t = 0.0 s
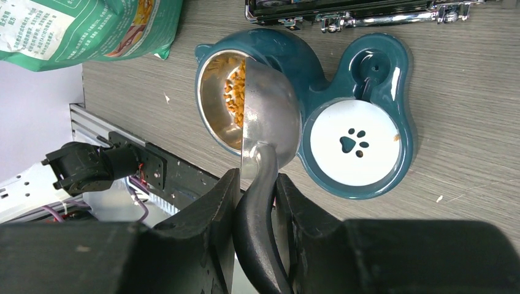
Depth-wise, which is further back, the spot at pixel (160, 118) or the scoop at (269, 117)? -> The spot at pixel (160, 118)
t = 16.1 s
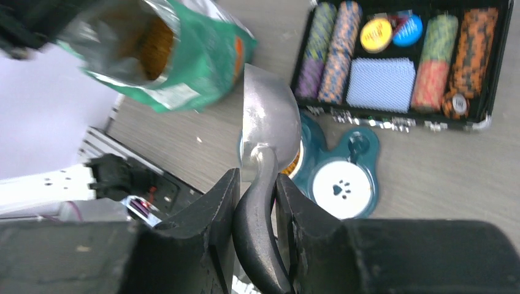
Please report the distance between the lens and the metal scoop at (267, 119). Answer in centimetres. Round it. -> 17 cm
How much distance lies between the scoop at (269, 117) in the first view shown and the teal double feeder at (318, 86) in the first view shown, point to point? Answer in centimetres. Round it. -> 13 cm
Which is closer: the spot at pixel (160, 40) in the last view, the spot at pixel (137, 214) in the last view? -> The spot at pixel (160, 40) in the last view
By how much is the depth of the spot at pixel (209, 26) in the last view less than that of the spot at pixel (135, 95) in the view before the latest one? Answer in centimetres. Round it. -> 19 cm
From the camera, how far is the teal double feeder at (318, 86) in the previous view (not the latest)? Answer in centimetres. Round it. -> 28 cm
